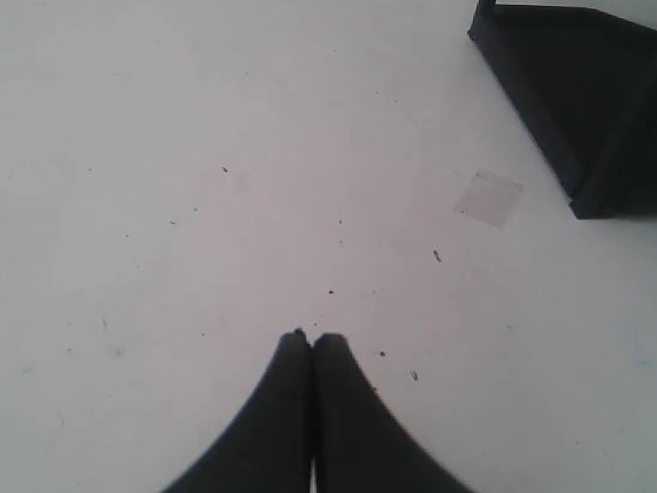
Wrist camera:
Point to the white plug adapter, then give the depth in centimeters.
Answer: I can't spot any white plug adapter.
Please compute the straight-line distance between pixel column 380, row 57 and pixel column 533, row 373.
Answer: In the real scene, pixel column 380, row 57 and pixel column 533, row 373 are separated by 31.5 cm, point to point.
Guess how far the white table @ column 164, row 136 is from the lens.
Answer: Measured from the camera, the white table @ column 164, row 136 is 39.8 cm away.
